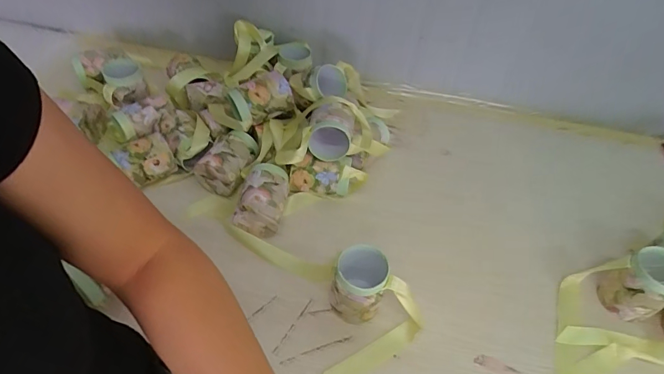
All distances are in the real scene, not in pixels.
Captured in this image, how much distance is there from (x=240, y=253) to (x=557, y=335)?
0.467m

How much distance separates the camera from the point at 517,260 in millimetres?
630

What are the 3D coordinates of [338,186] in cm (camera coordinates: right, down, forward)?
(1.1, 0.0, 65.7)

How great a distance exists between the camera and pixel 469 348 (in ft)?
1.782

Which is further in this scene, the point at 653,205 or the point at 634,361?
the point at 653,205

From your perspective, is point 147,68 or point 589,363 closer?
point 589,363

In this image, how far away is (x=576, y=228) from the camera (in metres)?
0.675

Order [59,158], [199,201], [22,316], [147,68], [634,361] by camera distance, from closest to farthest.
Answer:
[59,158] < [22,316] < [634,361] < [199,201] < [147,68]

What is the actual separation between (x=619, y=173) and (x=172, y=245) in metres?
0.827

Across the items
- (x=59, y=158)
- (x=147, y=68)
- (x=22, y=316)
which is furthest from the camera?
(x=147, y=68)

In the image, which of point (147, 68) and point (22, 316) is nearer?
point (22, 316)

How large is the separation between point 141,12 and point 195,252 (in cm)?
81.8

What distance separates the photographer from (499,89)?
3.821 feet

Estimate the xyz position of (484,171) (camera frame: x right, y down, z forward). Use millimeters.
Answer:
(291, -30, 767)

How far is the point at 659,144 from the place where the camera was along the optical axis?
85.5cm

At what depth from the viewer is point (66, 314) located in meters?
0.268

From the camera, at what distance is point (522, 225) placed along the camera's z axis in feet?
2.221

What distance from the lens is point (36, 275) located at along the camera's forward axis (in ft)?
0.852

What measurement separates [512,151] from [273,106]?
484mm

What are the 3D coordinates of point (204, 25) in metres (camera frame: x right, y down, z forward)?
(-0.271, -0.344, 0.853)

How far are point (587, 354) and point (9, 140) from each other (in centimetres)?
66.9

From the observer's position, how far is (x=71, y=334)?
0.269m

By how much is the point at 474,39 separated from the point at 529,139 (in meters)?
0.306
